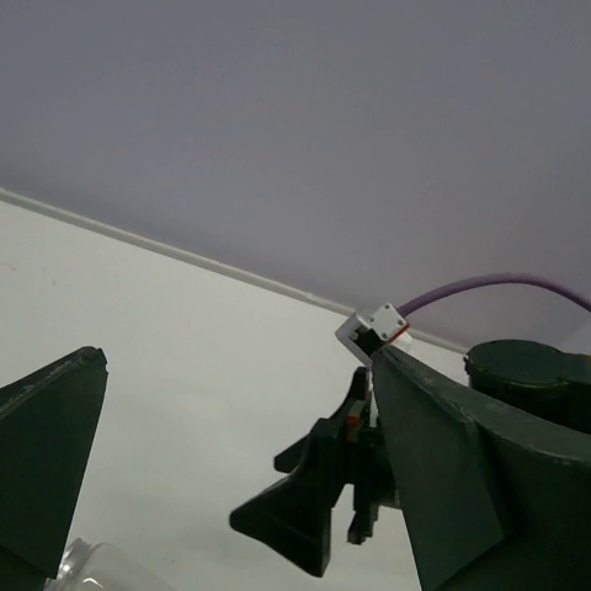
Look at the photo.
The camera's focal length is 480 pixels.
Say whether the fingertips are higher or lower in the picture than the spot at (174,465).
Higher
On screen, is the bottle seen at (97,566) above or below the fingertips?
Below
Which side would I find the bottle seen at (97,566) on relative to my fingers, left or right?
Left
